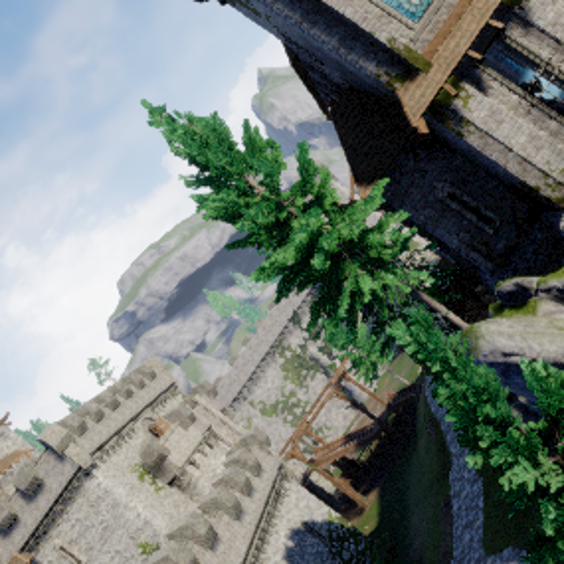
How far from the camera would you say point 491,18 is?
61.9 ft

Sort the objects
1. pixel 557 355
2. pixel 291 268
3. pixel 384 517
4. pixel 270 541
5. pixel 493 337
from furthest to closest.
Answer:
pixel 384 517 > pixel 270 541 > pixel 291 268 > pixel 493 337 > pixel 557 355

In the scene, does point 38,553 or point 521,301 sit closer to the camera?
point 521,301

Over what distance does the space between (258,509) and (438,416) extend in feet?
41.8

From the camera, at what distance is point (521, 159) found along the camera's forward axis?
19.3m

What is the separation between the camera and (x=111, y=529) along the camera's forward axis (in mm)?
52642

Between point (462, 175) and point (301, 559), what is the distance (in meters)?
29.5

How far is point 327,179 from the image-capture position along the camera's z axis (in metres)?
20.6

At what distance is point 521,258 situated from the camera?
2227 cm

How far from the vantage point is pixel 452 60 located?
1892 cm

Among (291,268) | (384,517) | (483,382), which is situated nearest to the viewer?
(483,382)

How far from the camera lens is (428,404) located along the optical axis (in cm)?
4677

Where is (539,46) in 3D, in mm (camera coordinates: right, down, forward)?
(8377, -7602, 18755)

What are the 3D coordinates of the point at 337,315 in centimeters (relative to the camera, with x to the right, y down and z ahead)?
(170, 84, 1913)

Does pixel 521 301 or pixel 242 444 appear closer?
pixel 521 301

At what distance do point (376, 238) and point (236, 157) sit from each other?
4977 millimetres

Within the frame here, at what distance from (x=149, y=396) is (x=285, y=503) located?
2223 centimetres

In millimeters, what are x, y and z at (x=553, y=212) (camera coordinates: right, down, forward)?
(9374, -2386, 20953)

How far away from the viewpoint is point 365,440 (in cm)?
5763

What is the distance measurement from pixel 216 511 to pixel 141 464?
17040mm

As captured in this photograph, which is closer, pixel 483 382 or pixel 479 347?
pixel 483 382

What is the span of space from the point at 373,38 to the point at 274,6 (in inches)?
141

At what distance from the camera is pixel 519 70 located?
1396 inches
